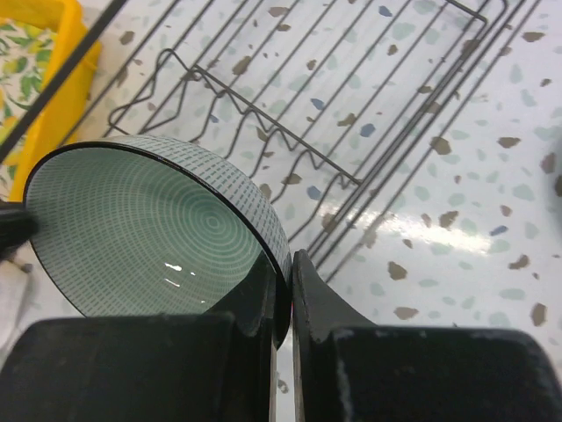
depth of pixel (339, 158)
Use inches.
Looks like 13.4 inches.
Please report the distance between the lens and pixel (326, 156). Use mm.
Pixel (326, 156) sits about 342 millimeters away.
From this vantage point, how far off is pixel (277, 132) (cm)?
35.2 centimeters.
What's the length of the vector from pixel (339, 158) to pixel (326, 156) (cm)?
It's about 1.3 centimeters.
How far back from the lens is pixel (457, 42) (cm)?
Depth: 33.8 centimeters.
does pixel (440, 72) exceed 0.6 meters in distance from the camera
no
